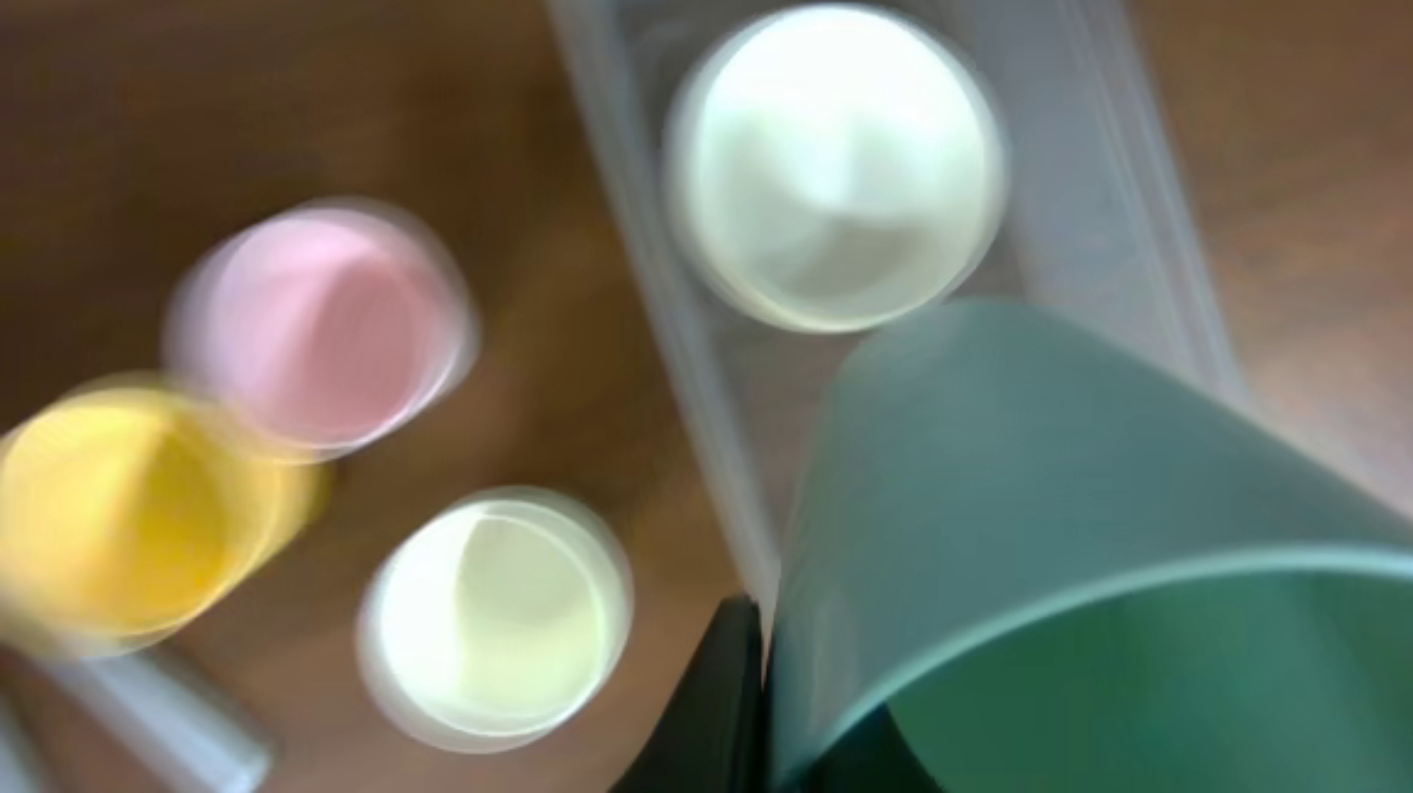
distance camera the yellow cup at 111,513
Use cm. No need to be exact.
roughly 26 cm
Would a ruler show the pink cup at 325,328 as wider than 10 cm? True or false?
false
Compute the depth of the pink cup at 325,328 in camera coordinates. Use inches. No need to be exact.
roughly 11 in
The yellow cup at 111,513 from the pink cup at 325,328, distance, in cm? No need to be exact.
roughly 9 cm
